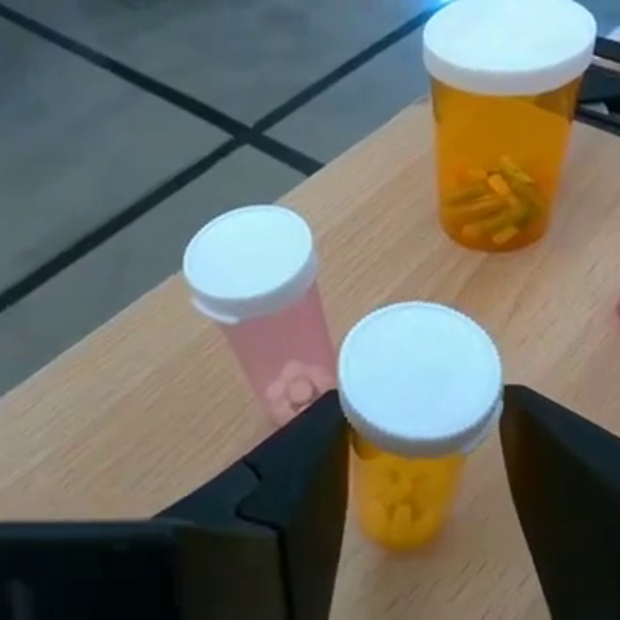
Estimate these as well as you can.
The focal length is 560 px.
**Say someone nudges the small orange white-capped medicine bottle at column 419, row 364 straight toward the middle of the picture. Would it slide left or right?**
left

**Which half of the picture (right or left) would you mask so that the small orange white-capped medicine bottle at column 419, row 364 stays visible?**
left

